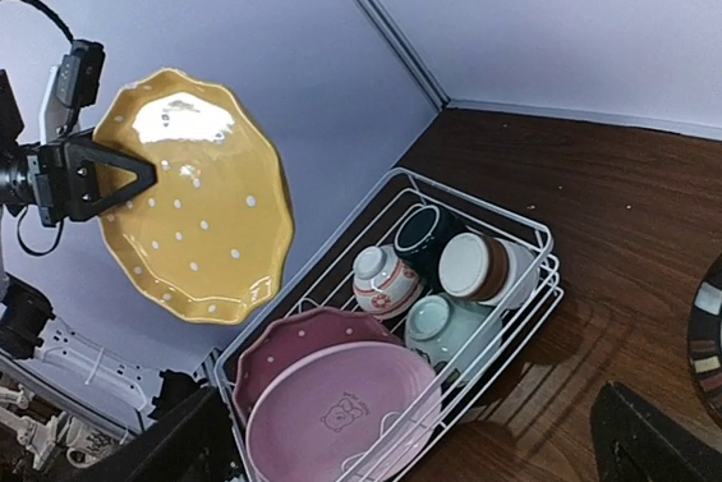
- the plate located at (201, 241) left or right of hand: left
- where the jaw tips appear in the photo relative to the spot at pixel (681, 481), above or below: above
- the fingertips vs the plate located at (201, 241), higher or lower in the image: lower
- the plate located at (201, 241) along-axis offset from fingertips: 19.9 centimeters
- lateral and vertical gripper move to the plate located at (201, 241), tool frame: left 15.8 centimeters and down 7.3 centimeters
